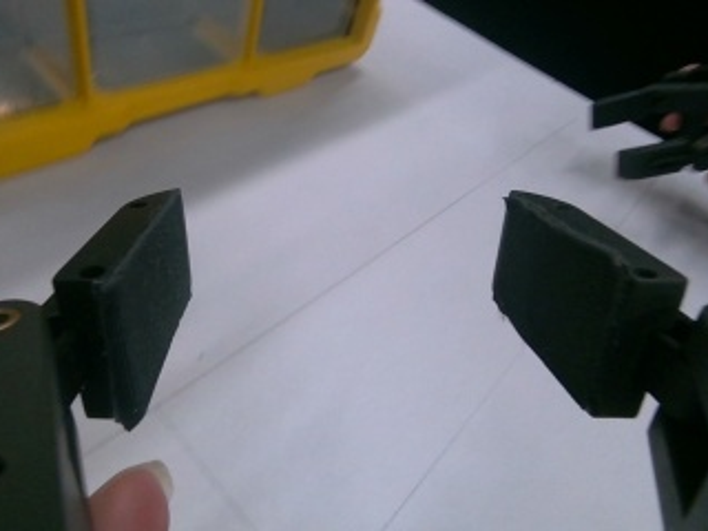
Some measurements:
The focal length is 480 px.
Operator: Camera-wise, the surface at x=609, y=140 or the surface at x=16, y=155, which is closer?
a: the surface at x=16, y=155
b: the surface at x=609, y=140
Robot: a
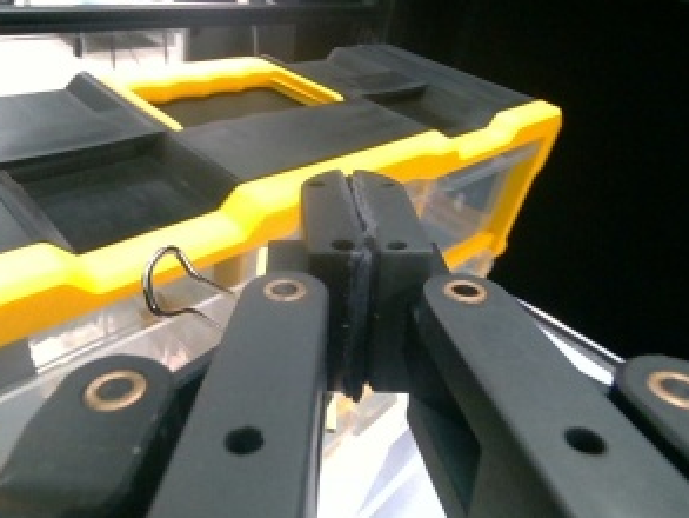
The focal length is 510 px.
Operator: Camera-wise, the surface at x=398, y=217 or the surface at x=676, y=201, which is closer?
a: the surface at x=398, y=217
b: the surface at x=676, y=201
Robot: a
